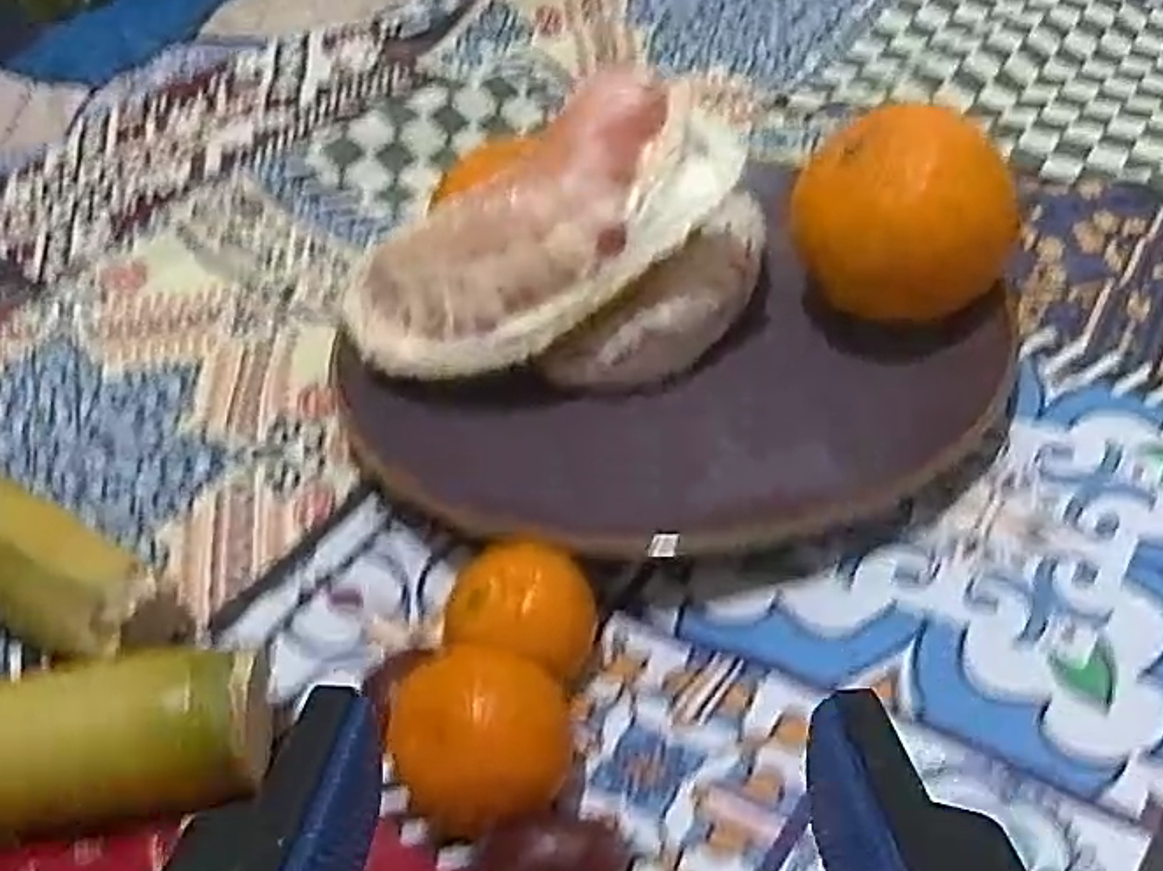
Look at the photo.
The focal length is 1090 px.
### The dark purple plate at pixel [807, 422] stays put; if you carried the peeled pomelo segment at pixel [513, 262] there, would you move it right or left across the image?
right

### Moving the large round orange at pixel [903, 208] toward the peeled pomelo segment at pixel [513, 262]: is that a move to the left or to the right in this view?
left

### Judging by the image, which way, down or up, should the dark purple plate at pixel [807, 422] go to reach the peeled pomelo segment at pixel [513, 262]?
up

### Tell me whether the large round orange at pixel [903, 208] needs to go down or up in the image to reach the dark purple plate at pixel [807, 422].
down

